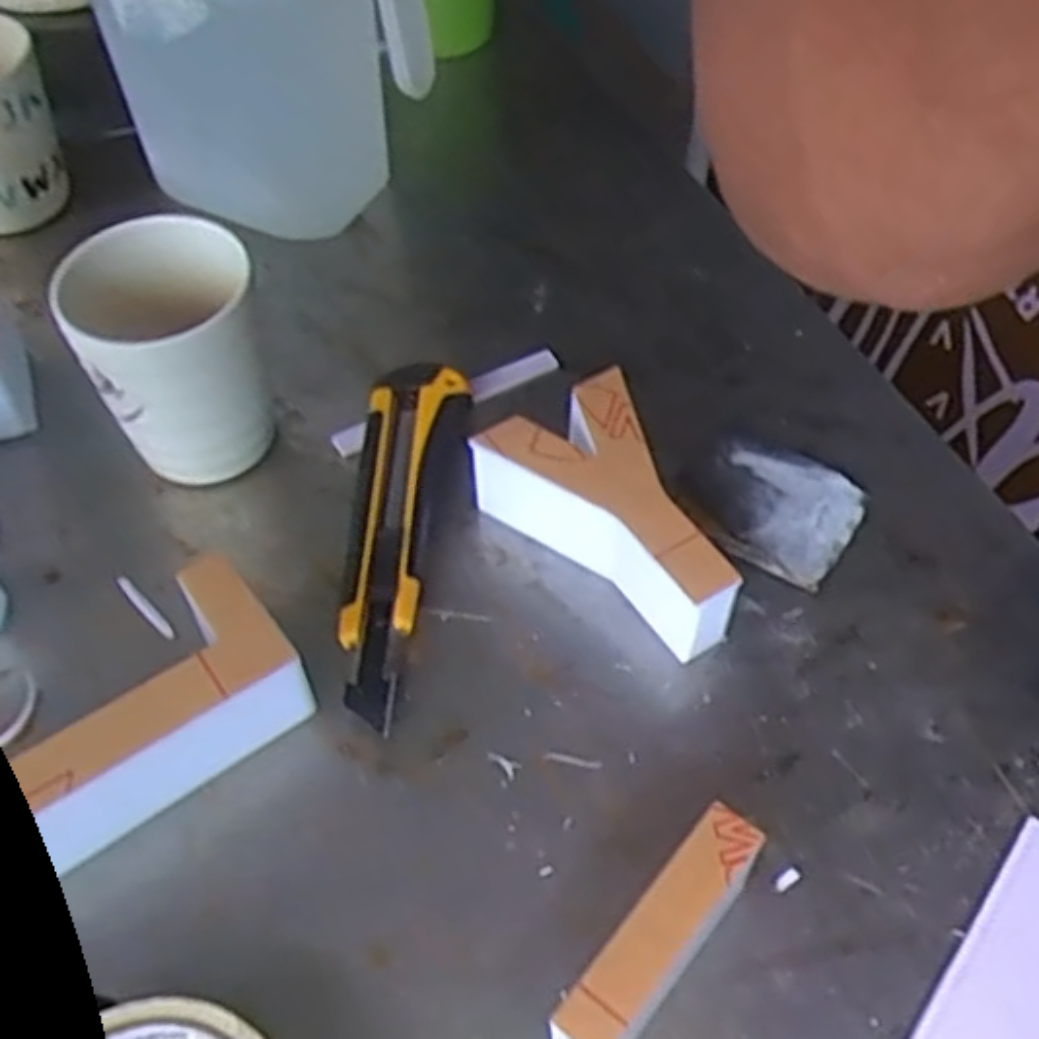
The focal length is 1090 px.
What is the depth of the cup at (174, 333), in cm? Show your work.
Edge pixels: (171, 214), (173, 483)
True size across the line of sight ≈ 10.9 cm
Size in the image = sqrt((173 - 171)^2 + (483 - 214)^2) = 269 px
Distance = focal length * true size / size in the image = 1090 * 10.9 / 269 = 44.2 cm
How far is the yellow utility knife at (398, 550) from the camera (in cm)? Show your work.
Edge pixels: (434, 363), (367, 725)
True size across the line of sight ≈ 14.7 cm
Size in the image = sqrt((434 - 367)^2 + (725 - 363)^2) = 368 px
Distance = focal length * true size / size in the image = 1090 * 14.7 / 368 = 43.5 cm
